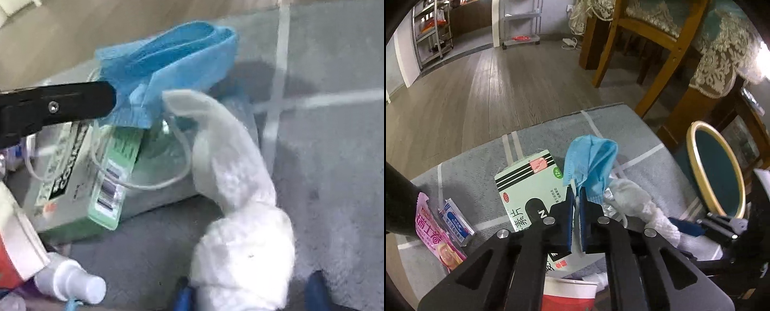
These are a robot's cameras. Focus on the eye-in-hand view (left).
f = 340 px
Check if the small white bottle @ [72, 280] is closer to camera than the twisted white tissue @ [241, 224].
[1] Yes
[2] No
[2] No

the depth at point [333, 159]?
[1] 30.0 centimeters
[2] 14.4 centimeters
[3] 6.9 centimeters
[2] 14.4 centimeters

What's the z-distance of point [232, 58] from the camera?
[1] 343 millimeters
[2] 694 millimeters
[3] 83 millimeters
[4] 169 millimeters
[4] 169 millimeters

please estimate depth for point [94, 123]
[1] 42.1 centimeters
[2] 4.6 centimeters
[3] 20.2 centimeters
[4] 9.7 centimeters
[3] 20.2 centimeters

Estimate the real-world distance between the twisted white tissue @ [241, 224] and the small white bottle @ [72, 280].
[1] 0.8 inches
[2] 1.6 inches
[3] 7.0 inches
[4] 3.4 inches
[4] 3.4 inches

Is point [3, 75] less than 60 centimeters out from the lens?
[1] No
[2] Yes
[1] No

